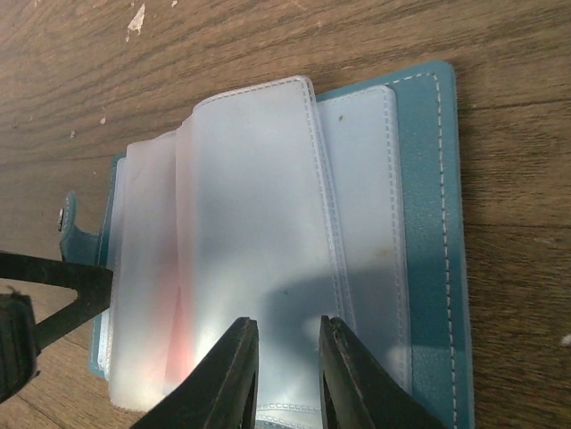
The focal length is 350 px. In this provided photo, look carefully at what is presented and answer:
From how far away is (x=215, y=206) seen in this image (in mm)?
108

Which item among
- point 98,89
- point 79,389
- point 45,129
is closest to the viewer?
point 79,389

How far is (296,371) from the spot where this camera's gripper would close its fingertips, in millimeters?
9

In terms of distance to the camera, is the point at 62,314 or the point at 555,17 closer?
the point at 555,17

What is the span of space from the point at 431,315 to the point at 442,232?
2.0 centimetres

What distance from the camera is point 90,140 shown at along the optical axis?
7.85 inches

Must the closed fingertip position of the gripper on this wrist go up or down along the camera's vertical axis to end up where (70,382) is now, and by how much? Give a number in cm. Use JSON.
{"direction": "down", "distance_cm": 5.0}

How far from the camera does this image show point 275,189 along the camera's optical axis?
10.0 cm

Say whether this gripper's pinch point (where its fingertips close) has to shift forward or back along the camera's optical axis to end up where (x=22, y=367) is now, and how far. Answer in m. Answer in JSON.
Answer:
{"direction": "back", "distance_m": 0.036}

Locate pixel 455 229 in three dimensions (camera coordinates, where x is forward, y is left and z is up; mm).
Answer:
(82, -41, -3)

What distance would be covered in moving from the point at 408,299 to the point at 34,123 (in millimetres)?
277

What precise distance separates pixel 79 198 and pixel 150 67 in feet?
0.273

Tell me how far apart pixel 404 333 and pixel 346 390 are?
0.027 m

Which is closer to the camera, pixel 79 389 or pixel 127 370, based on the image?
pixel 127 370

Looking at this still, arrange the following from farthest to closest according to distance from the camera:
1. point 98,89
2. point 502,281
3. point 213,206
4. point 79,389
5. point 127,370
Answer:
point 98,89 > point 79,389 > point 127,370 > point 213,206 > point 502,281

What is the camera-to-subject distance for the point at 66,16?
247 millimetres

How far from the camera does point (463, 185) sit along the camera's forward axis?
0.299 ft

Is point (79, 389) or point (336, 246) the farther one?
point (79, 389)

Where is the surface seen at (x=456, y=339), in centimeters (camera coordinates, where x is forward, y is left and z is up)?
(8.1, -4.0, -2.9)

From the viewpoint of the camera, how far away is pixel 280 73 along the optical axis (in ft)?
0.429

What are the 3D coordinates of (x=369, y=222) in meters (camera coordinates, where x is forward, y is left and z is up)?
(0.091, -0.023, -0.002)

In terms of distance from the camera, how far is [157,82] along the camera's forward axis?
173mm

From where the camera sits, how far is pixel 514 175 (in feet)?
0.280

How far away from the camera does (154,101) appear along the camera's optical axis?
17.1 centimetres

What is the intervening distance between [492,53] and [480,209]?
43 millimetres

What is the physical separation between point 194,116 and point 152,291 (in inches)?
2.54

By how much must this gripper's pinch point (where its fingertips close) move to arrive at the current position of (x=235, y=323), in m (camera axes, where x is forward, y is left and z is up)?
(-0.008, 0.014, 0.007)
